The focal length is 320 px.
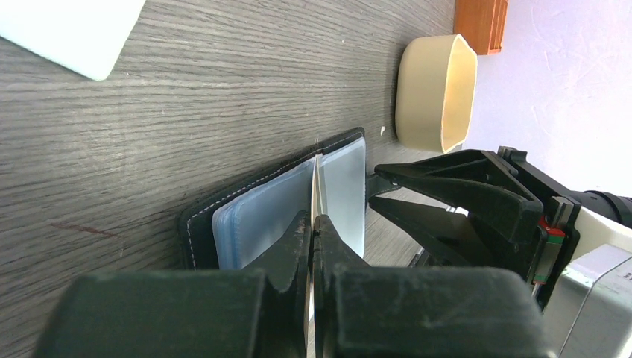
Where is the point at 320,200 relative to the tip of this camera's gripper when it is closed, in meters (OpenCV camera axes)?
(0.005, -0.008, 0.021)

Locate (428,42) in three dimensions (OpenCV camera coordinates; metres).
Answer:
(0.092, -0.113, 0.263)

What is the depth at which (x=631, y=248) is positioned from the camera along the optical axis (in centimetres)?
13.7

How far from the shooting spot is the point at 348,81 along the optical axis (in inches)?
8.01

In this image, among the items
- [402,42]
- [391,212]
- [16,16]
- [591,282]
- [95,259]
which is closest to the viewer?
[16,16]

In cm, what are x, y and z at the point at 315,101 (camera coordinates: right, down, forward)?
(0.0, -4.3, 17.4)

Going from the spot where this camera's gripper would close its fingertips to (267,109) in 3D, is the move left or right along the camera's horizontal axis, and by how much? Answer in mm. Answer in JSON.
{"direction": "left", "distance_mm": 19}

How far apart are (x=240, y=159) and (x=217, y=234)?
0.110ft

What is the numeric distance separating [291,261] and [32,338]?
0.219 ft

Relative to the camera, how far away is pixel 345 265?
8.6 cm

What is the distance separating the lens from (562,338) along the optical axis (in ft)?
0.385

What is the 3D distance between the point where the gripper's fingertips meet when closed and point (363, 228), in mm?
92

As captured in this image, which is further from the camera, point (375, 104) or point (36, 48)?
point (375, 104)

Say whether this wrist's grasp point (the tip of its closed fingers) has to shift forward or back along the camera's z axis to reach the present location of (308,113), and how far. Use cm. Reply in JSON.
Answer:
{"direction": "forward", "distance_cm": 2.2}

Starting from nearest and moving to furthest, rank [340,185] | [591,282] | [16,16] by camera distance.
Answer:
1. [16,16]
2. [591,282]
3. [340,185]

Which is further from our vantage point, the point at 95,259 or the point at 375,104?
the point at 375,104

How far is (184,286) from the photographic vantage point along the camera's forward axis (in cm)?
3.3

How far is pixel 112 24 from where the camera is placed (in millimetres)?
82

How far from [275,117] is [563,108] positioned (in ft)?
2.299

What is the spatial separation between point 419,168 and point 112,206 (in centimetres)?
20.3

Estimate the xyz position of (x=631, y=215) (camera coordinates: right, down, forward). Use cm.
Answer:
(17.1, 1.8, 17.3)

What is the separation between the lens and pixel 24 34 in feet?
0.223

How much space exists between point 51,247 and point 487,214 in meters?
0.189

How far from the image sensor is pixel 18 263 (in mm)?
75

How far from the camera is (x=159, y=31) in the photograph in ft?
0.313

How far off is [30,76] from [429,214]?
0.227 metres

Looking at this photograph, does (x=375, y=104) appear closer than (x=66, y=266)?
No
